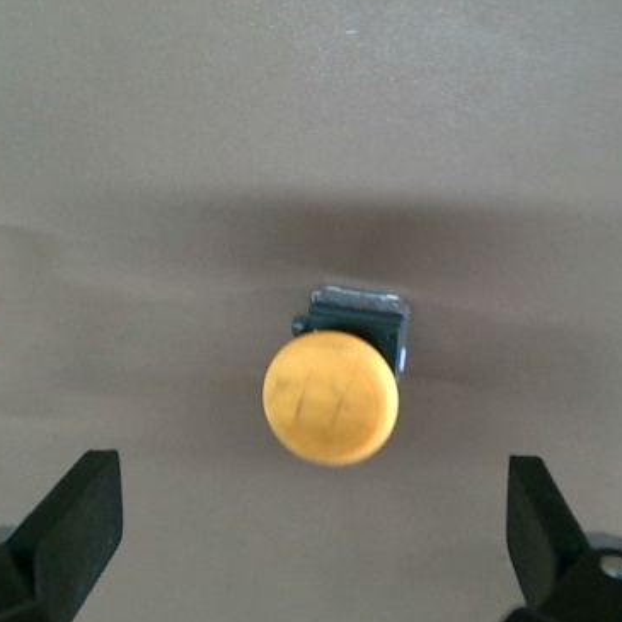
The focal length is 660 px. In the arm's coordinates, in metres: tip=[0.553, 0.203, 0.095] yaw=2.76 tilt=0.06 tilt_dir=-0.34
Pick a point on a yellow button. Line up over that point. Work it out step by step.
Yellow button: at (331, 399)
Spot straight below the gripper: (330, 432)
Offset right in the image ≈ 0.001 m
Offset up in the image ≈ 0.010 m
Image right, in the arm's axes = (cos(yaw), sin(yaw)) = (cos(2.76), sin(2.76)) = (-0.928, 0.372)
Image up, in the arm's axes = (-sin(yaw), cos(yaw)) = (-0.372, -0.928)
Move = offset right × image right + offset up × image up = 0.001 × (-0.928, 0.372) + 0.010 × (-0.372, -0.928) = (-0.005, -0.009) m
New position = tip + move = (0.553, 0.203) + (-0.005, -0.009) = (0.548, 0.194) m
Distance to move = √((-0.005)² + (-0.009)²) = 0.010 m
Lined up before the move (within 0.02 m)? 0.010 < 0.02, so yes
